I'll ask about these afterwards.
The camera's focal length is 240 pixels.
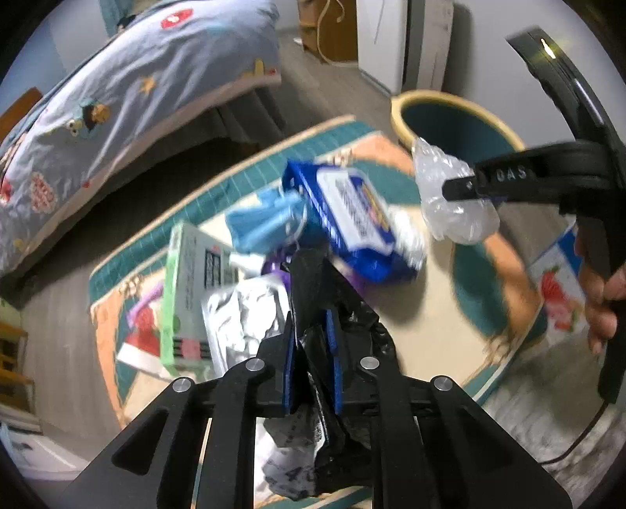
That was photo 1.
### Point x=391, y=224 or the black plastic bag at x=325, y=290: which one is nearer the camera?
black plastic bag at x=325, y=290

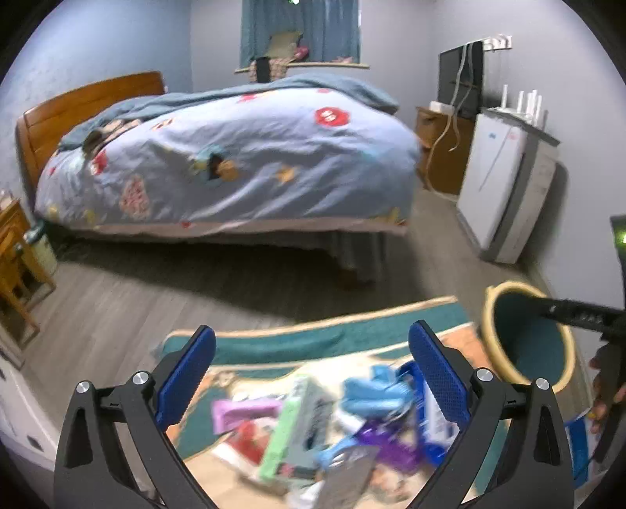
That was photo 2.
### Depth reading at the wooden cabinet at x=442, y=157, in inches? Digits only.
46.0

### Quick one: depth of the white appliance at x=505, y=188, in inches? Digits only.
25.3

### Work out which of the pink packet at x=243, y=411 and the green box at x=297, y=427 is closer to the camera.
green box

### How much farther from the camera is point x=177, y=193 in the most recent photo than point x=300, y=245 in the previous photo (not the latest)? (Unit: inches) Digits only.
14.2

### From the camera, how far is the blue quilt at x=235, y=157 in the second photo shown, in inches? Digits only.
20.3

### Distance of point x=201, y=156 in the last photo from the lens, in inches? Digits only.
20.6

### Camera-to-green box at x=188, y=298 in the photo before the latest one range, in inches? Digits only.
7.3

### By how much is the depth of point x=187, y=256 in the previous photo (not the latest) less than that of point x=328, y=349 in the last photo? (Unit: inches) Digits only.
5.5

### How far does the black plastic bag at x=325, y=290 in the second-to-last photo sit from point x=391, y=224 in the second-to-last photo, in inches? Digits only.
5.5

